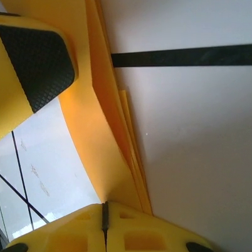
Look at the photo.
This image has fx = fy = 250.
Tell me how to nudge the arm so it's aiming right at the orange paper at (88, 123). 0.6 cm to the left; 3.4 cm up
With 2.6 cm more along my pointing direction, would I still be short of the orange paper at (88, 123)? no
